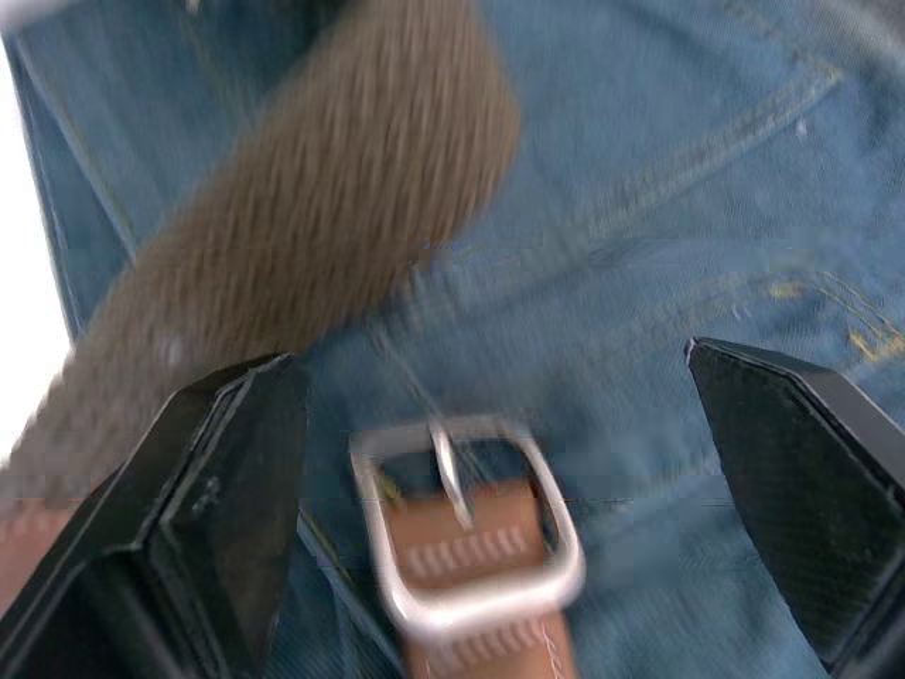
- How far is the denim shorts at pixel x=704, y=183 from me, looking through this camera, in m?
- That's 0.190 m.
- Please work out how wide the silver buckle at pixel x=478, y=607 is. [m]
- roughly 0.044 m
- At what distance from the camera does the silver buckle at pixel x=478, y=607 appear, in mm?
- 111 mm, roughly.
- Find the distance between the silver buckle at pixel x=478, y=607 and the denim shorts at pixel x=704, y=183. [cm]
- ~15.7 cm
